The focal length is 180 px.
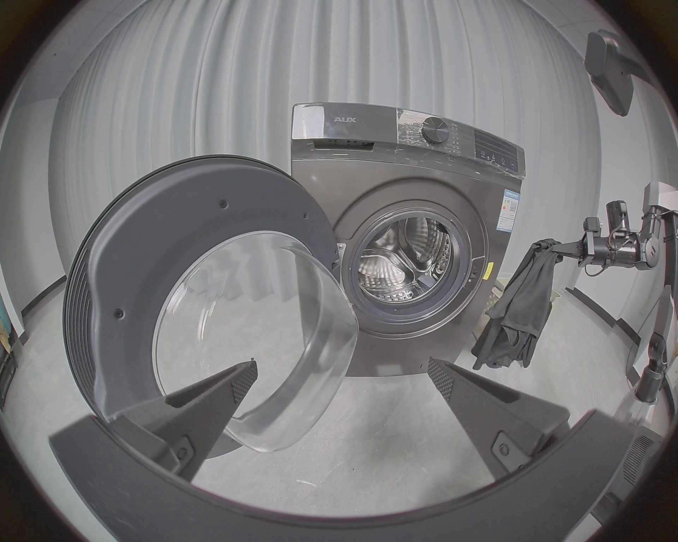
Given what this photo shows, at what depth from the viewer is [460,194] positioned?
36.0 cm

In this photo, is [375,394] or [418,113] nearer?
[418,113]

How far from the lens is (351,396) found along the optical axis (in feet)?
1.91

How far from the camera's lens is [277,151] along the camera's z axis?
74.9 centimetres

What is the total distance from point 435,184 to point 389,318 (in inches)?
14.74

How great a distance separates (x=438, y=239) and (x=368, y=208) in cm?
48.8

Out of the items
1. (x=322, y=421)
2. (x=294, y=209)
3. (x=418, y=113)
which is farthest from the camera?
(x=322, y=421)

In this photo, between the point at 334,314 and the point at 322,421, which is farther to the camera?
the point at 322,421

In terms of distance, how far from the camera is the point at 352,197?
373 millimetres

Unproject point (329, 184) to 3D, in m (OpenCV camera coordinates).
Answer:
(-0.020, -0.181, 0.362)

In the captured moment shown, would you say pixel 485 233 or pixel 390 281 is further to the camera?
pixel 390 281

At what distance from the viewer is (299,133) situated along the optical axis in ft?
1.00

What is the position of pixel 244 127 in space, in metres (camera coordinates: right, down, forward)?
(-0.454, -0.686, 0.679)

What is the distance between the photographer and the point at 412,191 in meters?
0.37

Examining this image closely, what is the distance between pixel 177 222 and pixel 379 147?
359 mm

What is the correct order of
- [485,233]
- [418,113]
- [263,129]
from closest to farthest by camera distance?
[418,113] < [485,233] < [263,129]

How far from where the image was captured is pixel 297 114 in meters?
0.29

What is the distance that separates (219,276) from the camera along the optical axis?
162mm

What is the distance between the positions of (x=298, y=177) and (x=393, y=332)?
49.9 centimetres

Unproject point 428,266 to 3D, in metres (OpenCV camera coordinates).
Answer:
(0.396, -0.019, 0.768)

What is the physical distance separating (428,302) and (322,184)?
0.45m

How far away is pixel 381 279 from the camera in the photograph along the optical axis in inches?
30.36

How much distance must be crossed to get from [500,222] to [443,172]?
0.727 ft
